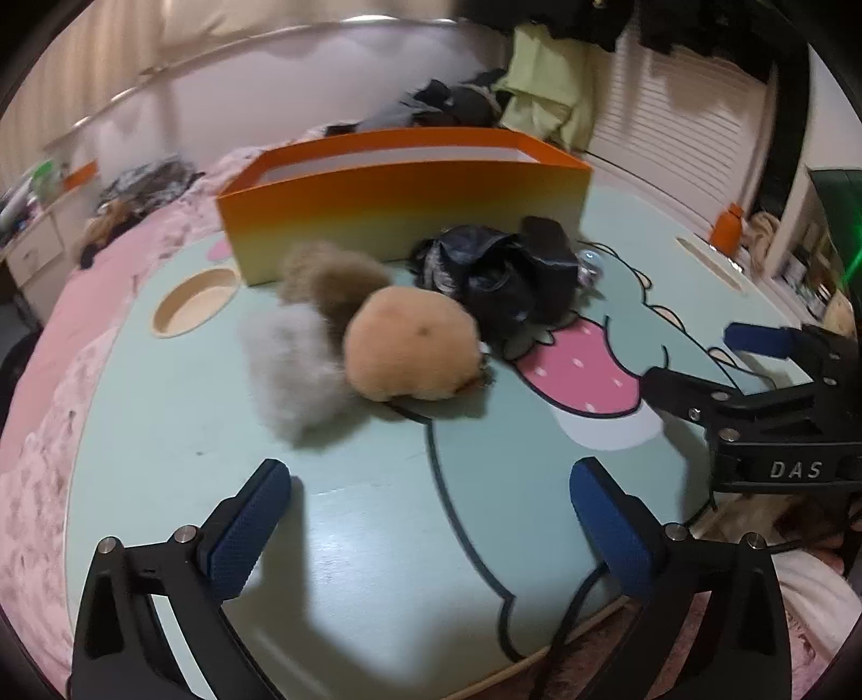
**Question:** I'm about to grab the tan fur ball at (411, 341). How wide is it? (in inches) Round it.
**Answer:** It's about 2 in across.

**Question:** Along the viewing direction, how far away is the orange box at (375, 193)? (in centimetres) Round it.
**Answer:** 17 cm, roughly.

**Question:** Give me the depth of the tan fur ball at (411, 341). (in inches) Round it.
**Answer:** Roughly 5 in from the viewpoint.

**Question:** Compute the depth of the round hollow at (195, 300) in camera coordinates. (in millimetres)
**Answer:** The camera is 202 mm from the round hollow at (195, 300).

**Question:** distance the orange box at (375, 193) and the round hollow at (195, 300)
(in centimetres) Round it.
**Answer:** They're about 16 cm apart.

